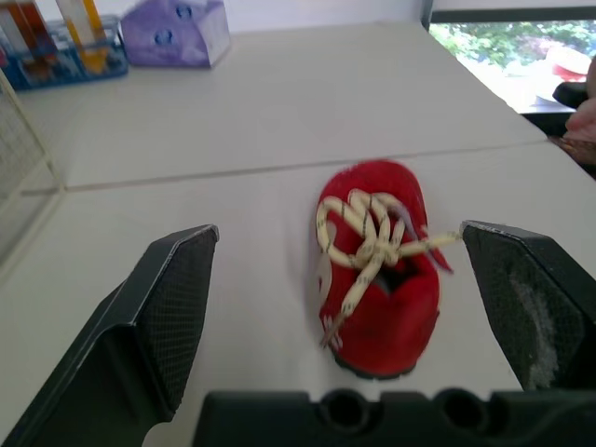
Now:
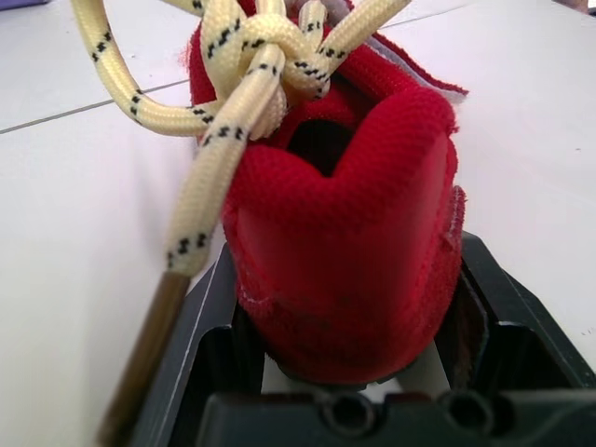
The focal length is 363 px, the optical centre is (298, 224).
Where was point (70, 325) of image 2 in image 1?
[232, 324]
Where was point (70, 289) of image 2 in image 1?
[232, 305]
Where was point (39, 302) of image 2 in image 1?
[218, 308]
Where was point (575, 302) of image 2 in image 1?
[477, 377]
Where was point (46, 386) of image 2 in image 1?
[222, 349]
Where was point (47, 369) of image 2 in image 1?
[223, 341]
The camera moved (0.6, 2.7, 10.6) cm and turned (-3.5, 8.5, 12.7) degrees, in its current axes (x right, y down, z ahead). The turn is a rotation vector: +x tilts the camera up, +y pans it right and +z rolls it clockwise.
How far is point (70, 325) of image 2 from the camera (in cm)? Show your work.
In image 1: (232, 324)
Lens distortion: small
With the camera's turn undone = (232, 324) rotated by (3.5, -8.5, -12.7) degrees = (198, 322)
Disparity in x = 198 - 70 = 128 px
Pixels from centre = 198 - 298 = -100 px
Depth = (focal length * move right - pixels from centre * move ahead) / disparity = (363 * 0.6 - (-100) * 10.6) / 128 = (217.8 - (-1060)) / 128 = 1277.8 / 128 = 10.0 cm
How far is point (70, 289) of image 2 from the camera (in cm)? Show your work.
In image 1: (232, 305)
Lens distortion: small
With the camera's turn undone = (232, 305) rotated by (3.5, -8.5, -12.7) degrees = (194, 303)
Disparity in x = 194 - 70 = 124 px
Pixels from centre = 194 - 298 = -104 px
Depth = (focal length * move right - pixels from centre * move ahead) / disparity = (363 * 0.6 - (-104) * 10.6) / 124 = (217.8 - (-1102.4)) / 124 = 1320.2 / 124 = 10.6 cm
